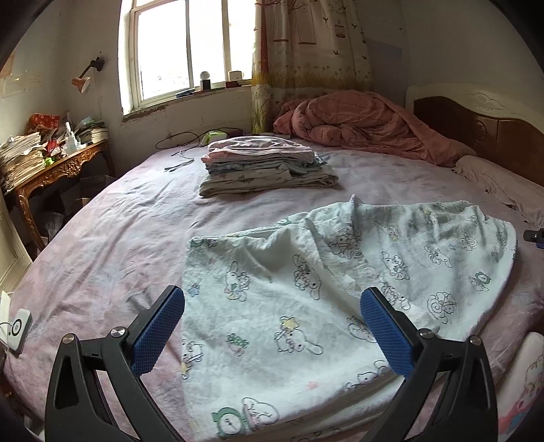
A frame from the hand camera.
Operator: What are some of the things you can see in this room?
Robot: Bed, printed cloth, folded fabric stack, window, curtain, side table, reddish bedding
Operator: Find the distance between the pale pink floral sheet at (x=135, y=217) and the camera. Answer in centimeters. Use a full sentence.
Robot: The pale pink floral sheet at (x=135, y=217) has a depth from the camera of 43.3 centimetres.
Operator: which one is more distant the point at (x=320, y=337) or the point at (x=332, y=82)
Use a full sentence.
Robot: Comparing the point at (x=320, y=337) with the point at (x=332, y=82), the object at greater depth is the point at (x=332, y=82).
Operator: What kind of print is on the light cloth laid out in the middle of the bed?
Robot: It has small cartoon-like figures with touches of green, yellow and brown.
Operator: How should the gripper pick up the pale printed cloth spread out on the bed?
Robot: Pinch it gently by an edge or corner and lift slowly so it doesn't snag or bunch up.
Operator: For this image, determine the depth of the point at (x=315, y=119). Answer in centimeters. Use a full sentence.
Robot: Seen from the camera, the point at (x=315, y=119) lies at a depth of 92.8 centimetres.
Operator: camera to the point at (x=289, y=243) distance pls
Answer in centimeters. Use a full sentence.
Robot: The estimated depth of the point at (x=289, y=243) from the camera is 27.5 centimetres.
